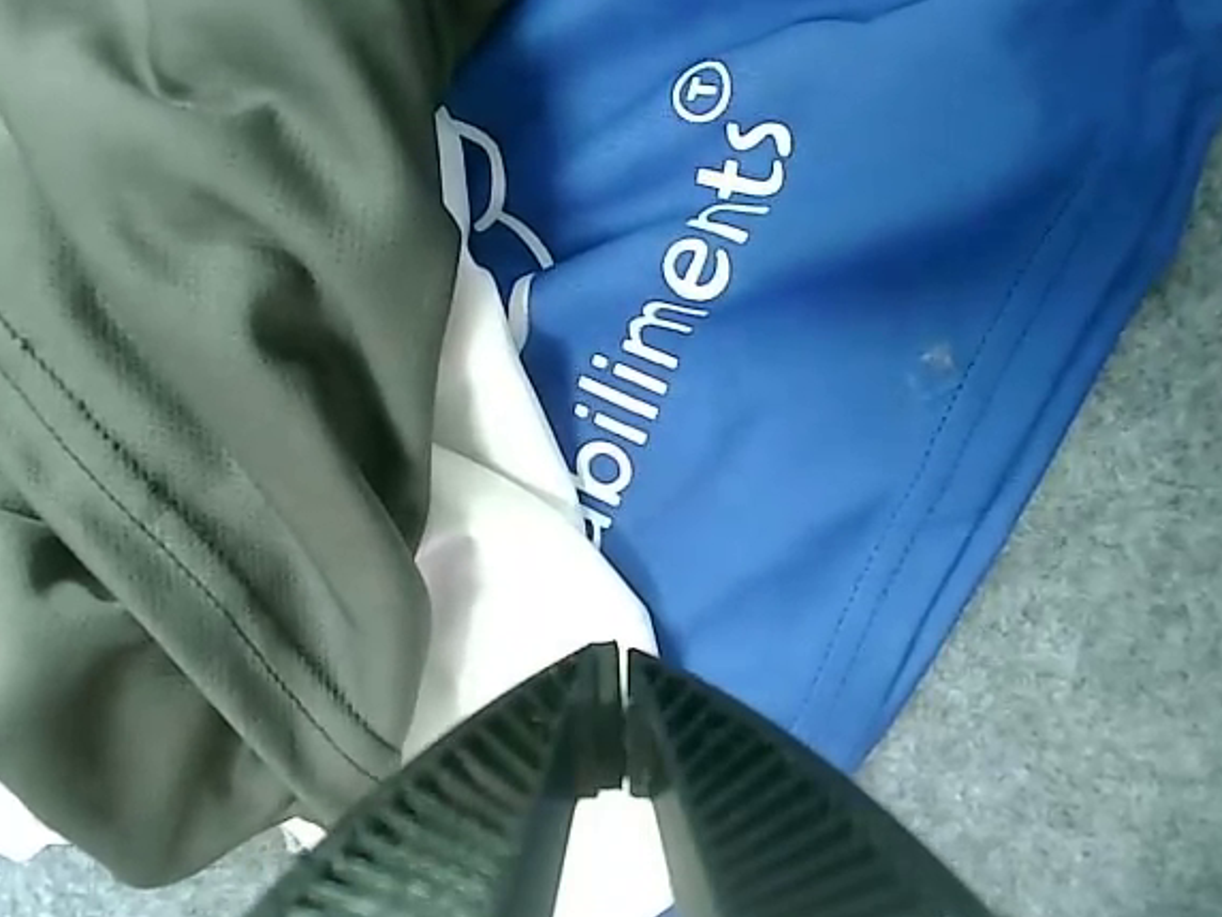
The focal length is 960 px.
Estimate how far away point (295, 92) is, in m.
0.154
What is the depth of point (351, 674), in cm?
19.3
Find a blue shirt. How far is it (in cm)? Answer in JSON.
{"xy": [849, 308], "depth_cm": 19.8}
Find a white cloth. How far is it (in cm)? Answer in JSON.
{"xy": [496, 567], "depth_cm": 21.1}
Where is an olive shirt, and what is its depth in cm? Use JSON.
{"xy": [167, 372], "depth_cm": 16.7}
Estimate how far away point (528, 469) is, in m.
0.210
